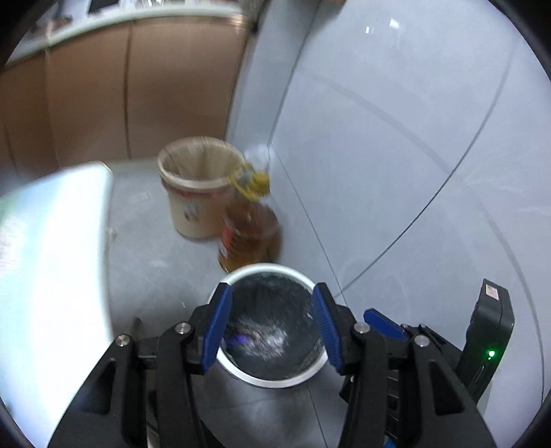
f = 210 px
Q1. Depth-wise, which is further back, point x=360, y=88 or point x=282, y=250? Tell me briefly.
A1. Point x=282, y=250 is further.

Q2. How far does point x=134, y=165 lie from the point of view of this shot in centimetres? Tell me briefly.
A2. Maybe 81.4 centimeters.

Q3. What's the depth to point x=363, y=275 in centimetres? Tell me briefly.
A3. It's about 34.3 centimeters away.

Q4. How far from the camera would you say point x=272, y=233 is in centimetres? Tell me briefly.
A4. Roughly 57.0 centimeters.

